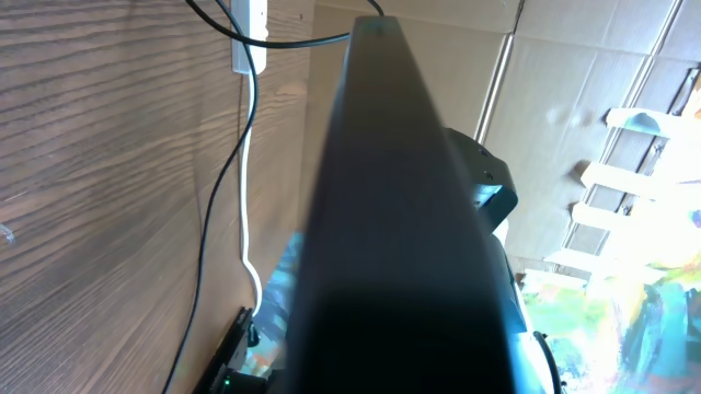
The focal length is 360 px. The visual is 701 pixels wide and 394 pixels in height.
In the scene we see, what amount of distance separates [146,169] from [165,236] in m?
0.081

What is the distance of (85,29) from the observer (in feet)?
0.725

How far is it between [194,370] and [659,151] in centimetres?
105.3

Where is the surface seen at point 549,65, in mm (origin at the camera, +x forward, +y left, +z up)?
(777, -436, 292)

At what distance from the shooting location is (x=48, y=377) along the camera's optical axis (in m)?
0.239

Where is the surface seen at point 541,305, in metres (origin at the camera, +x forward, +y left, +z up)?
(1.035, -0.557, -0.317)

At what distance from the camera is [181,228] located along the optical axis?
378mm

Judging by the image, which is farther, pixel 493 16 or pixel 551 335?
pixel 551 335

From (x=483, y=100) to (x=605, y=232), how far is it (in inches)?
19.32

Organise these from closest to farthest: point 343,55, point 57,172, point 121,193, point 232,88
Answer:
point 57,172 < point 121,193 < point 232,88 < point 343,55

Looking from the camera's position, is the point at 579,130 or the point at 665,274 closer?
the point at 579,130

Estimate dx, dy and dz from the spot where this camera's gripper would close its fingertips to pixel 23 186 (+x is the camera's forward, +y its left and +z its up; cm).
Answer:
(10.4, 18.5, 4.0)

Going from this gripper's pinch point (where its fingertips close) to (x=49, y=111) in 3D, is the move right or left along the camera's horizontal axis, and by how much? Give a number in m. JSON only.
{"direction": "left", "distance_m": 0.176}

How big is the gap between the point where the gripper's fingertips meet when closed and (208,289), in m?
0.435

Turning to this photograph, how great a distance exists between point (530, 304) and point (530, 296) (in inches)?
1.32

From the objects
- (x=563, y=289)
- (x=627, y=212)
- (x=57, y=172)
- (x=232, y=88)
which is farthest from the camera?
(x=563, y=289)

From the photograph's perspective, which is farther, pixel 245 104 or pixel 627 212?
pixel 627 212

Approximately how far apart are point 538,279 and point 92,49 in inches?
43.06

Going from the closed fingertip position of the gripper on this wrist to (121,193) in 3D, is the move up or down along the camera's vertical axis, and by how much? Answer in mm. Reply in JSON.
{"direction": "up", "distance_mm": 37}

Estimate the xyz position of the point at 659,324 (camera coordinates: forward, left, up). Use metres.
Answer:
(1.003, -0.879, -0.361)

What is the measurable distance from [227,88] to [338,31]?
0.460 metres

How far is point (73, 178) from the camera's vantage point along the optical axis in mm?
232

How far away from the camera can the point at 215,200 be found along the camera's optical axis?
0.449 meters

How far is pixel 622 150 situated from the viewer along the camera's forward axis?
83.5 centimetres

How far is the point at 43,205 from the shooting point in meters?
0.213

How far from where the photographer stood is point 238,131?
48.2cm

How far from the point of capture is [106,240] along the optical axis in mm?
271
